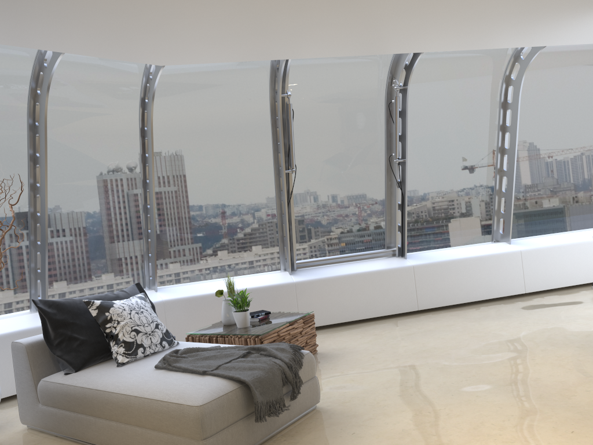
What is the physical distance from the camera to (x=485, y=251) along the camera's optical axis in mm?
6823

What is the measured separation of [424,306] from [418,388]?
274 centimetres

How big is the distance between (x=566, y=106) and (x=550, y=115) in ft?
0.83

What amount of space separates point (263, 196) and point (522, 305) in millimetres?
3482

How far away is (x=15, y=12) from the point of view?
331 centimetres

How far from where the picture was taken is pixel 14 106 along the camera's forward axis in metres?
4.87

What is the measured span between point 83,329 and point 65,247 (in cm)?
190

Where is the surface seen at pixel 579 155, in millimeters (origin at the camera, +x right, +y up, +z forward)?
(4006, 945, 7258)

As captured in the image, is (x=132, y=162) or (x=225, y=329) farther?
(x=132, y=162)

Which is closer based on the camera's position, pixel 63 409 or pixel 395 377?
pixel 63 409

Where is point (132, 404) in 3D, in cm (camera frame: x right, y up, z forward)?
(-100, -111, 313)

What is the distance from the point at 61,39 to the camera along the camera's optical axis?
12.5 feet

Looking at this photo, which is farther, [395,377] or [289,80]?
[289,80]

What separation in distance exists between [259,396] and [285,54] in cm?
310

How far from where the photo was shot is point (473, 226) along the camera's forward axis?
7170 mm

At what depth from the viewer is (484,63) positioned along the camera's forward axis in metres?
6.42

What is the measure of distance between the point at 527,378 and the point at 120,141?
460 cm

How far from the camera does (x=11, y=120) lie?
489 cm

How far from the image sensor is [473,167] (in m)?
6.92

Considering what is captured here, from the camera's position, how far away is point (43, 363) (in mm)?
3932

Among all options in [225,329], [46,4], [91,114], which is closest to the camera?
[46,4]

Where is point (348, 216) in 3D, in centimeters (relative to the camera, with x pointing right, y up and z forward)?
(68, 7, 670)

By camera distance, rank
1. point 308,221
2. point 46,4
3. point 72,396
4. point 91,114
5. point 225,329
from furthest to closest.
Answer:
point 308,221, point 91,114, point 225,329, point 72,396, point 46,4
